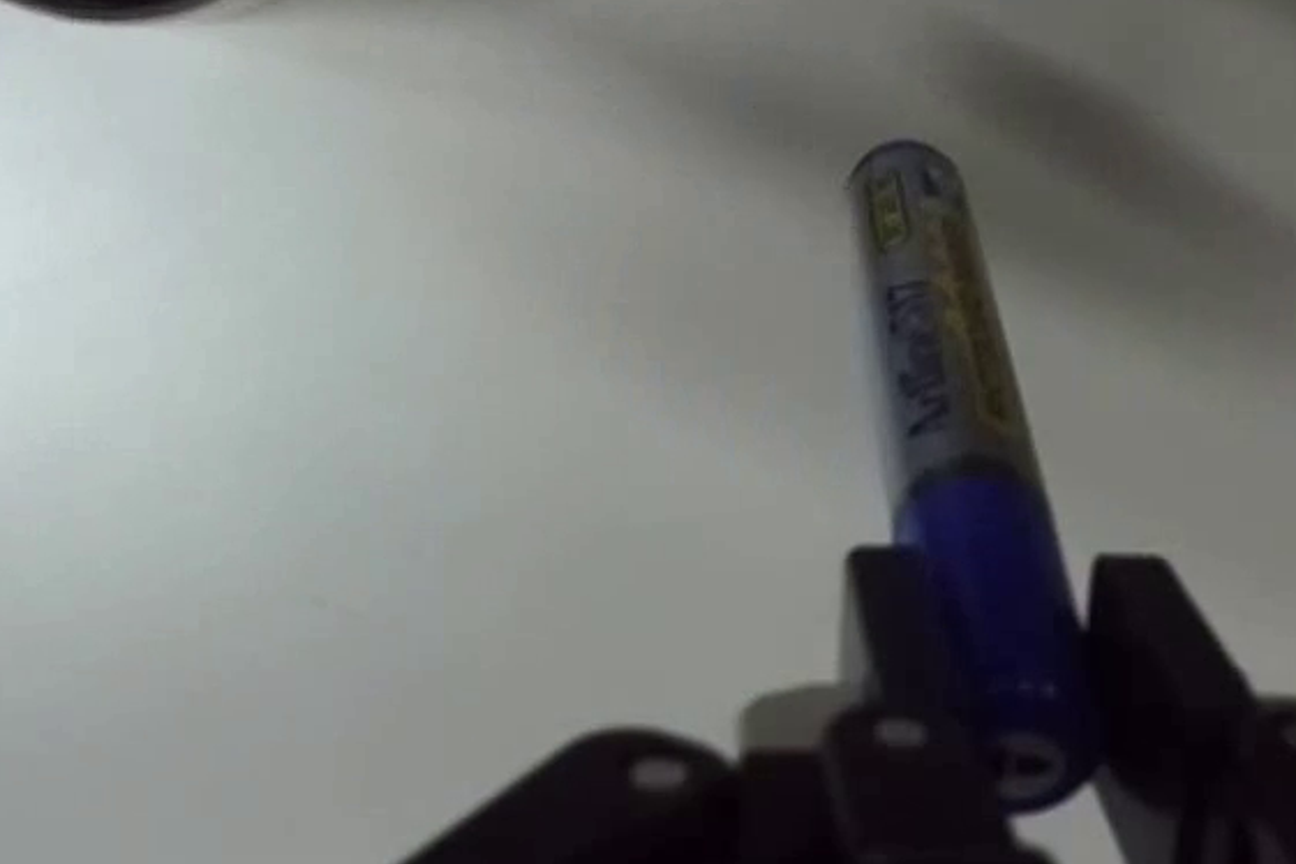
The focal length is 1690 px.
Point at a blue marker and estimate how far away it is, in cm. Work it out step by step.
Position in the image: (964, 474)
Endpoints: (890, 495), (1033, 457)
Size in pixels = √((1033 - 890)² + (495 - 457)²) = 148 px
Real size ≈ 1.7 cm
Depth = focal length · real size / size in pixels = 1690 · 1.7 / 148 = 19.4 cm
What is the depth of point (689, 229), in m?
0.405
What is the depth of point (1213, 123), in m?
0.426
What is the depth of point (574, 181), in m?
0.396
